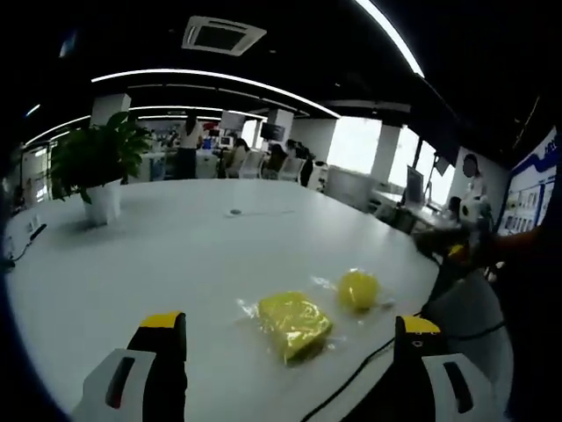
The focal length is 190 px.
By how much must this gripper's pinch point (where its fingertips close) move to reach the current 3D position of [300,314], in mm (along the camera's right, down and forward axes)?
(16, 61, 106)

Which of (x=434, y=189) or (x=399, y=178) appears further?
(x=399, y=178)

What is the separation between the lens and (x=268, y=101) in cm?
482.5

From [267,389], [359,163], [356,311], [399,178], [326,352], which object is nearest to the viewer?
[267,389]

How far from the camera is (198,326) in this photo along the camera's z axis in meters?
0.212

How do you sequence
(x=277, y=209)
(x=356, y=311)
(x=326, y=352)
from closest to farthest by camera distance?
(x=326, y=352) < (x=356, y=311) < (x=277, y=209)

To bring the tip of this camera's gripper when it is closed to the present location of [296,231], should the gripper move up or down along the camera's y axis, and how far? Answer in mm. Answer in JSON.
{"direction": "up", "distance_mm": 47}

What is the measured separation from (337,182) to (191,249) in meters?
1.581

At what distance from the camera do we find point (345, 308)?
0.307 metres

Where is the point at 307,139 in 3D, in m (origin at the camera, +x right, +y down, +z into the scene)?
(0.596, -3.215, 6.004)

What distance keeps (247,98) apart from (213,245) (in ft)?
20.895

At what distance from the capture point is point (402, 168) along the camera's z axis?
13.172ft

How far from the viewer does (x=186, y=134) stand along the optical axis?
2.107 m

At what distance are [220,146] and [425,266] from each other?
3508mm

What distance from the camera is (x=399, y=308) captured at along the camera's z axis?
321 mm

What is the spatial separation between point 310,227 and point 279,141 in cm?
360.0

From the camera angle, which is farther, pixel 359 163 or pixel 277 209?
pixel 359 163

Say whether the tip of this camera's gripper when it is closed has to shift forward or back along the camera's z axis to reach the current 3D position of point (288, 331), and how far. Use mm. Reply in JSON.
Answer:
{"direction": "forward", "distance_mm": 79}

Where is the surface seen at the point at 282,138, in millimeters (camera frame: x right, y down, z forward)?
(-185, -1984, 3672)

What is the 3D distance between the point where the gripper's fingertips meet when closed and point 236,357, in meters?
0.141

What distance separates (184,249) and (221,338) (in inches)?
9.33

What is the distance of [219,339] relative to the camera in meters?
0.204

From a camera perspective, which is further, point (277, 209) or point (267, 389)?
point (277, 209)

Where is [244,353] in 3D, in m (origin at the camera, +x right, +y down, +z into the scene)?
(-0.059, 0.157, 0.194)

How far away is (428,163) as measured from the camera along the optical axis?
3395 mm

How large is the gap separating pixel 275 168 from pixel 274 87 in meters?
2.178

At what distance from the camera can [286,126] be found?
19.368 ft
